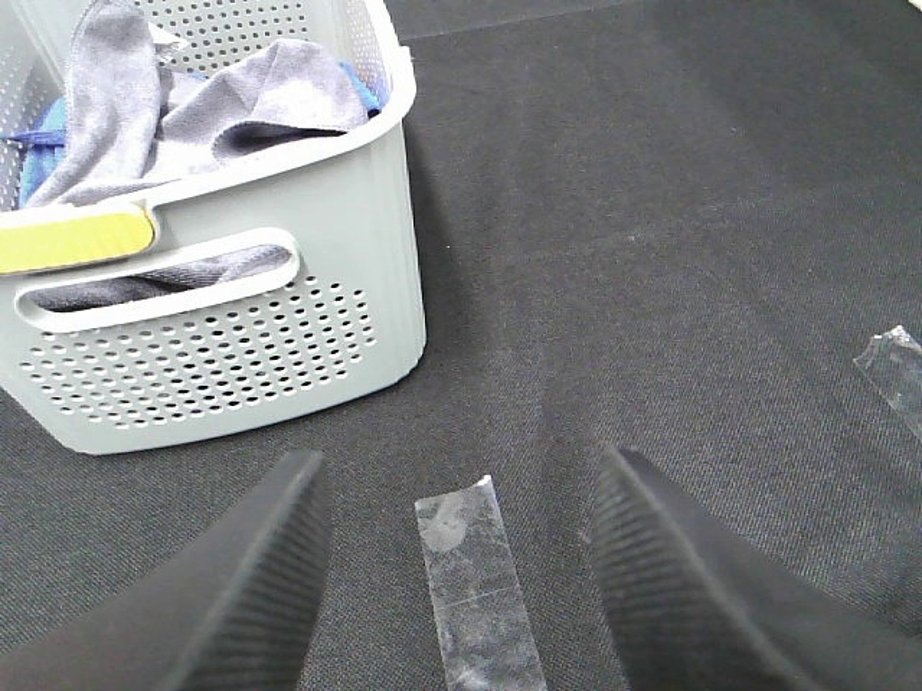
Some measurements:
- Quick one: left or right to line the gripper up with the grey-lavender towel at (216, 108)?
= left
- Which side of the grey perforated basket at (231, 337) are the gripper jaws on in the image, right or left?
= right
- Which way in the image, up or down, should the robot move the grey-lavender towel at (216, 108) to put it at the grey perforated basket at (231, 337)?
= down
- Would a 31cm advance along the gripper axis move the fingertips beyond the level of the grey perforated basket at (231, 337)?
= Yes
